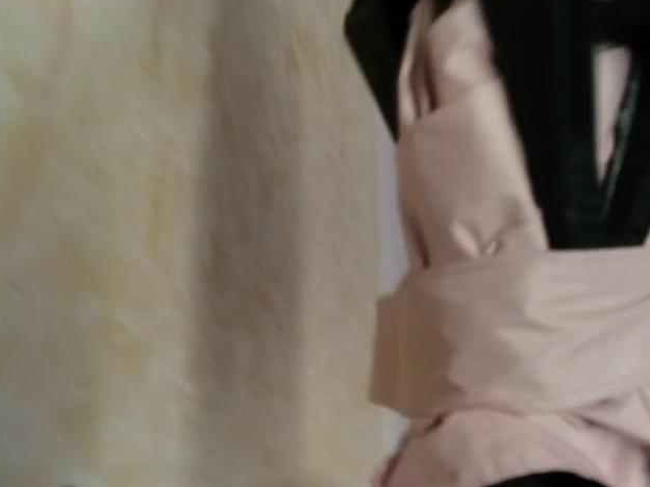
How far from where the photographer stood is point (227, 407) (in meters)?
0.307

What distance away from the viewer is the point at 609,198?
0.105m

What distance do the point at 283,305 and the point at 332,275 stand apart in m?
0.087

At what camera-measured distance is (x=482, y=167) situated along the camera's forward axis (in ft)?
0.311

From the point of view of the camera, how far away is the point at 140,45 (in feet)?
0.900

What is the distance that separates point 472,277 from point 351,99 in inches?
18.61

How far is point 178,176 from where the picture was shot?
293 mm

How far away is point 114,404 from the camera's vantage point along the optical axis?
0.762 ft

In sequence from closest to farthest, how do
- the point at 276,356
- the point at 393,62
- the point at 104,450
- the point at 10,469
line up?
the point at 393,62
the point at 10,469
the point at 104,450
the point at 276,356

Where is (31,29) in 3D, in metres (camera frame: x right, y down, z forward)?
(-0.132, -0.097, 0.211)

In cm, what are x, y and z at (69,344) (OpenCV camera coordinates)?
(-11.1, 4.4, 21.5)

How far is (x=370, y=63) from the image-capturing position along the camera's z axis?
0.142 metres

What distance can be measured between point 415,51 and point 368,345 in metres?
0.430

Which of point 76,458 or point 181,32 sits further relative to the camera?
point 181,32

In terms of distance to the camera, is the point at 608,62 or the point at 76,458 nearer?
the point at 608,62

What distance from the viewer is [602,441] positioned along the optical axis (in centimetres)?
8.8

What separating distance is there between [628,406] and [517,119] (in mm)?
57

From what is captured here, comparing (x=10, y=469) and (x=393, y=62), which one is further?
(x=10, y=469)

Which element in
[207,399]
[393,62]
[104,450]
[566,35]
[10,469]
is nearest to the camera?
[566,35]

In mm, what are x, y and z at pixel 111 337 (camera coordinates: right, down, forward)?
(-100, 44, 237)

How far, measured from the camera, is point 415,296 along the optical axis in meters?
0.108

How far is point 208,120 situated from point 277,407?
19.7 centimetres

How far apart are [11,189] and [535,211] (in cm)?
19.8
